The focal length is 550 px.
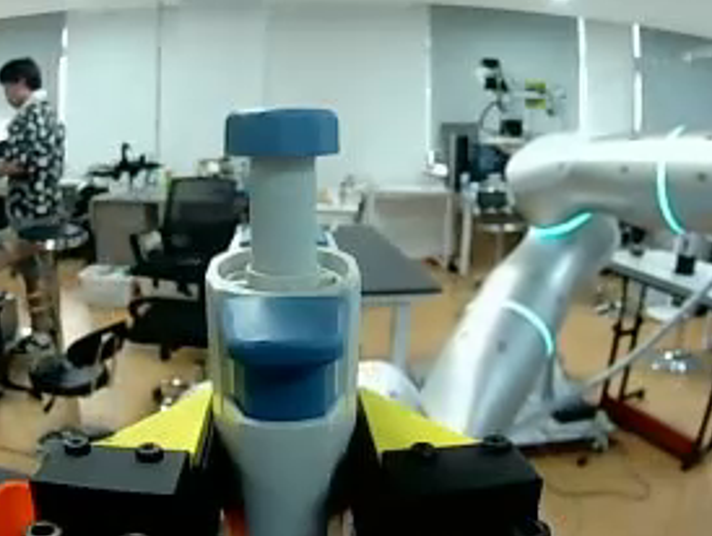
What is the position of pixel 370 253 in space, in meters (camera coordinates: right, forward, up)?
(0.061, 2.330, 0.059)

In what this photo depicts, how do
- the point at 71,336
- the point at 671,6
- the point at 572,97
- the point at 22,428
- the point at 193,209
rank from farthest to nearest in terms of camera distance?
the point at 572,97, the point at 671,6, the point at 193,209, the point at 71,336, the point at 22,428

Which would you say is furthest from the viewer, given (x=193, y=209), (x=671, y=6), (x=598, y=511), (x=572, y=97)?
(x=572, y=97)

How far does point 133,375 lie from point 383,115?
3.427 meters

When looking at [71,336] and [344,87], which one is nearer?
[71,336]

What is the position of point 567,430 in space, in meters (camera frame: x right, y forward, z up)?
(0.902, 2.159, -0.703)

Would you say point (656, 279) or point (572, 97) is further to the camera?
point (572, 97)

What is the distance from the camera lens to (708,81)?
16.796 ft

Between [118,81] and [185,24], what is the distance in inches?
34.25

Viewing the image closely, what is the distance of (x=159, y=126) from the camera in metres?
4.883

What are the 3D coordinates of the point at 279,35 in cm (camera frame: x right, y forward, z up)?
(-68.4, 477.4, 215.3)

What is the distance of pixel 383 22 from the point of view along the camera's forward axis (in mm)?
4848

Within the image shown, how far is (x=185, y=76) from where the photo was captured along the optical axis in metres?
4.766

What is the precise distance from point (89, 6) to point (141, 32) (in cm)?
60.1

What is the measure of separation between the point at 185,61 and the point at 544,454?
4.439 m

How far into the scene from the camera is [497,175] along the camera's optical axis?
197.37 inches

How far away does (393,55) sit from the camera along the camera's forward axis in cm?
493.3

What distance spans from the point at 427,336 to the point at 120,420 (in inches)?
75.61

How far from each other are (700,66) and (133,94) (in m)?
6.123

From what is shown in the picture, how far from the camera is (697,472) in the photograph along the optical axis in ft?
6.214

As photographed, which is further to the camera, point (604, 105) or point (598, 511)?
point (604, 105)

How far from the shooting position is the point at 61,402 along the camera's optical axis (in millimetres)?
2278

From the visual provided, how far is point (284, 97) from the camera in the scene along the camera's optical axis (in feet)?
16.091
